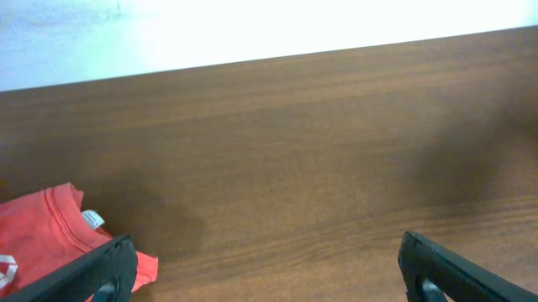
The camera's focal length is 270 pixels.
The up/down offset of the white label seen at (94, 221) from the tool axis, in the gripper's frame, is 12.9 centimeters down.
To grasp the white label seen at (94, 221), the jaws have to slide left.
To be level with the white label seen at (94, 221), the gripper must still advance 16.5 centimeters.
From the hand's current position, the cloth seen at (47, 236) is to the left.
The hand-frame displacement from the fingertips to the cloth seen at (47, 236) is 23.3 centimeters left, 13.2 centimeters down and 14.4 centimeters forward.
